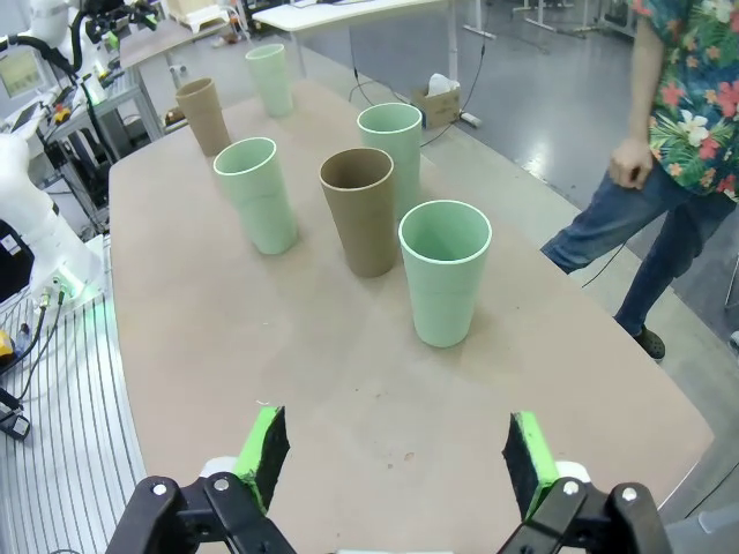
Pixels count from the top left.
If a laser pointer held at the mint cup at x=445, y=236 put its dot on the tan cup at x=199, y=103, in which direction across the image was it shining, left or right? left
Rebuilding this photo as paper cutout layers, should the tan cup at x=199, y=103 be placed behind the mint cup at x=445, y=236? yes
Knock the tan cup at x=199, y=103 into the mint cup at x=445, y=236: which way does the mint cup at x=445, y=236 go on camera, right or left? right
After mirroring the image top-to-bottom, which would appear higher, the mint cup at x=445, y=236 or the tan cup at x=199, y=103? the mint cup
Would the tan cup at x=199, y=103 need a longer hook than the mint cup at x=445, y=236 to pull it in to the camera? yes
